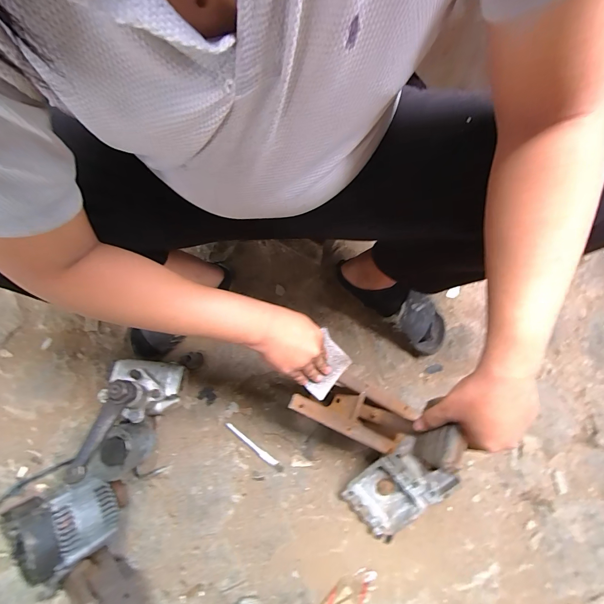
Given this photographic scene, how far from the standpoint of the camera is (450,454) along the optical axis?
0.379 meters

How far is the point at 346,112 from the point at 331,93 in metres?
0.027

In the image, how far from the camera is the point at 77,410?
2.326ft

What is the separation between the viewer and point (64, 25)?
181 mm

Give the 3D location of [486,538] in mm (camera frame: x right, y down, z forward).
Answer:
(381, 491, 659)

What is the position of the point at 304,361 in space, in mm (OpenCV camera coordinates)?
(4, 86, 463)

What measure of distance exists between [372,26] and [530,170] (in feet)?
0.636

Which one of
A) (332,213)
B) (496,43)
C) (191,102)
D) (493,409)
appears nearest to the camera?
(191,102)

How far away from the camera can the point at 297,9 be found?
0.191 m

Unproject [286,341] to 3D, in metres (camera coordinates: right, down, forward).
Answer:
(-0.022, 0.056, 0.448)

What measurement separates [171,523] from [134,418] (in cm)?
24.7

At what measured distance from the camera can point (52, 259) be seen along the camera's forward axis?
0.322 m

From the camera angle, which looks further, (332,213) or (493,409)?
(332,213)

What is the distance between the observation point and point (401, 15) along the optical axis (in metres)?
0.216

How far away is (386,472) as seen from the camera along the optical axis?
0.654 meters

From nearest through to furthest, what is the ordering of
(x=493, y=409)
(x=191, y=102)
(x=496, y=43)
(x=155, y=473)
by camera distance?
(x=191, y=102) → (x=496, y=43) → (x=493, y=409) → (x=155, y=473)

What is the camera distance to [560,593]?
62.8 cm

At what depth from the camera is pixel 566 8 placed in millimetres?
219

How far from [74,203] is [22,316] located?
2.062 ft

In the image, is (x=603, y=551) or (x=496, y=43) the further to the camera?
(x=603, y=551)

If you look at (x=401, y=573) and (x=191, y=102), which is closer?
(x=191, y=102)

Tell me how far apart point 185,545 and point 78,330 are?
0.521 meters

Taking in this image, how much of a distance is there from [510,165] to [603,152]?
7.3 cm
